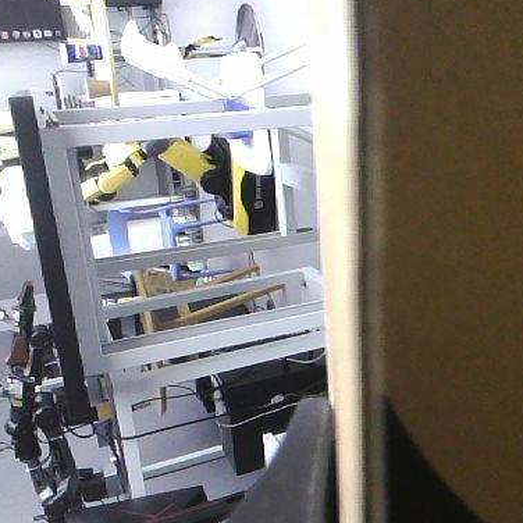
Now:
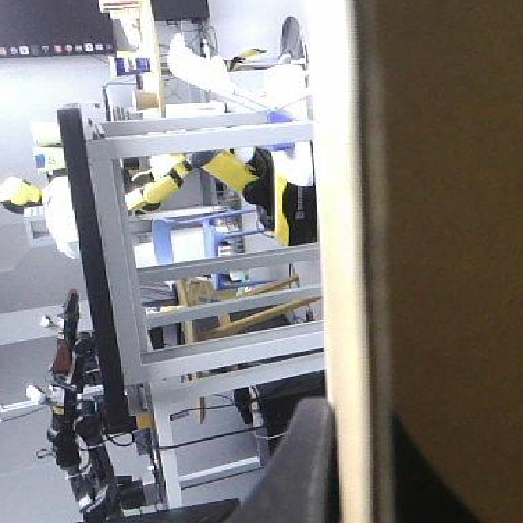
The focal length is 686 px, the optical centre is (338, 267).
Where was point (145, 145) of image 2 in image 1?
[99, 133]
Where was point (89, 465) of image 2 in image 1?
[49, 457]
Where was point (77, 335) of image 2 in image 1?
[33, 328]
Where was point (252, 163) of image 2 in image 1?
[209, 152]
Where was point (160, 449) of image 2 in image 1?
[122, 440]
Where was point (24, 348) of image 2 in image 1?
out of view
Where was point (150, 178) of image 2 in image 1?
[105, 168]
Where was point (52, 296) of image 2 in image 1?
[5, 290]
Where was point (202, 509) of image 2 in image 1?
[166, 498]
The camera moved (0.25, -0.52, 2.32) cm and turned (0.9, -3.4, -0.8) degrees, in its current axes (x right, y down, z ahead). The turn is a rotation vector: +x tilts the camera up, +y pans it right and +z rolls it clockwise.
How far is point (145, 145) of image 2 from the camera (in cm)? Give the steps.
In image 1: (99, 133)
Lens distortion: small
With the camera's turn undone = (99, 133) rotated by (-0.9, 3.4, 0.8) degrees = (146, 144)
Shift in x = 146 - 145 = 1 px, too small to triangulate
Estimated depth ≈ 173.1 cm
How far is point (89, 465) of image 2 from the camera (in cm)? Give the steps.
In image 1: (49, 457)
Lens distortion: small
With the camera's turn undone = (49, 457) rotated by (-0.9, 3.4, 0.8) degrees = (92, 460)
Shift in y = 460 - 465 = -5 px, too small to triangulate
Estimated depth ≈ 197.2 cm
